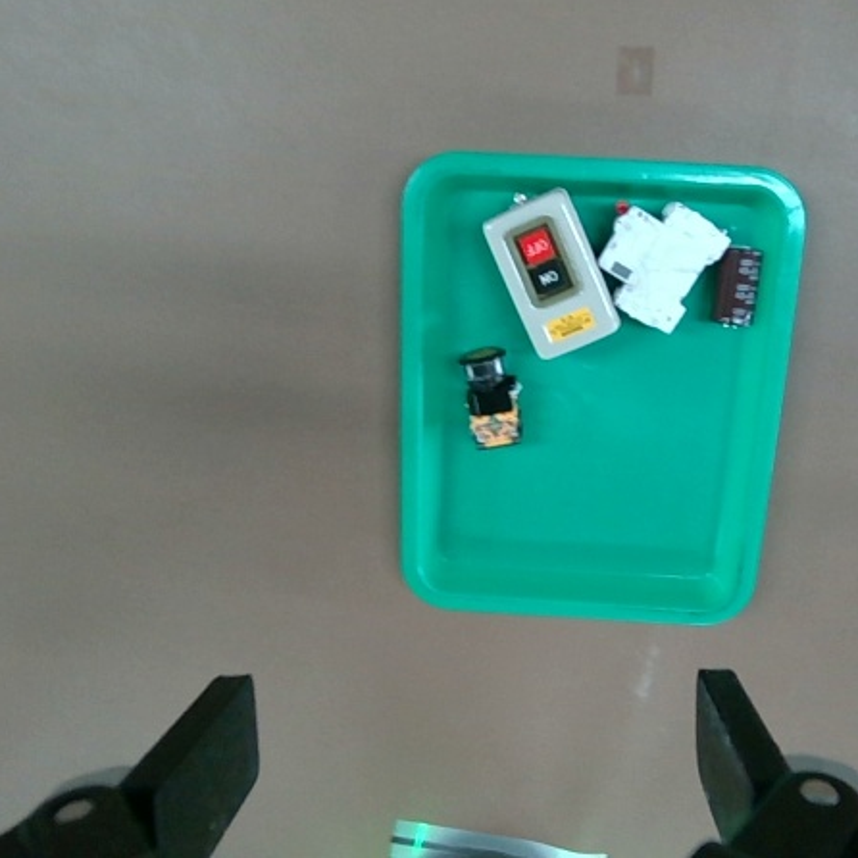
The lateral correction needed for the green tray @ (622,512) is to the right.
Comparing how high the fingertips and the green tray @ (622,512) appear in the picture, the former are lower.
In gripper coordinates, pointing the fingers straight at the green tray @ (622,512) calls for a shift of 0.082 m to the right and 0.055 m down.
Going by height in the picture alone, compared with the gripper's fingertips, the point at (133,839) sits lower.
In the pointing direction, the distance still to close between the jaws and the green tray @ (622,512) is 0.401 m.
